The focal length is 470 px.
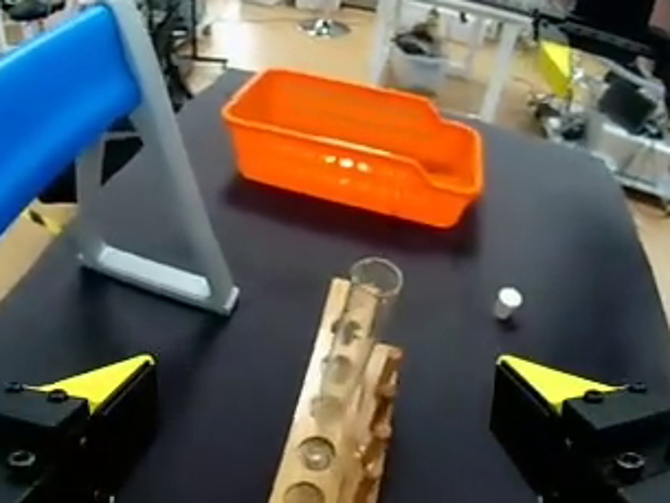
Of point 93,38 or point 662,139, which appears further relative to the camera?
point 662,139

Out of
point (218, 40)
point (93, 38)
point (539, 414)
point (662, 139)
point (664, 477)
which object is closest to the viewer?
point (664, 477)

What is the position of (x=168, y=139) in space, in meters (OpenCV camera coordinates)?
(-0.114, -0.074, 0.296)

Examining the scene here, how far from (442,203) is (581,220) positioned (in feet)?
0.758

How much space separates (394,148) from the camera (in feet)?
2.007

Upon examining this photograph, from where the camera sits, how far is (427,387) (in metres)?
0.383

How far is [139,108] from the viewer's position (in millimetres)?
274

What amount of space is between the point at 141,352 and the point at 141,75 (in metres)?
0.230

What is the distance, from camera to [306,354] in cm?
39.4

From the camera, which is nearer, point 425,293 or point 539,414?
point 539,414

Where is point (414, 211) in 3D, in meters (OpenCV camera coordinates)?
(0.089, -0.043, 0.518)

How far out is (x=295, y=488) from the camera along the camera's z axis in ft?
0.774

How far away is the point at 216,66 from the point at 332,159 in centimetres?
227.3

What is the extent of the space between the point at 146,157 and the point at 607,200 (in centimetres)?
65.8

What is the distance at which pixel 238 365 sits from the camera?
0.376m

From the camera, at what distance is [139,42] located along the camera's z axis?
0.817 ft

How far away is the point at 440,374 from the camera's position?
1.289ft
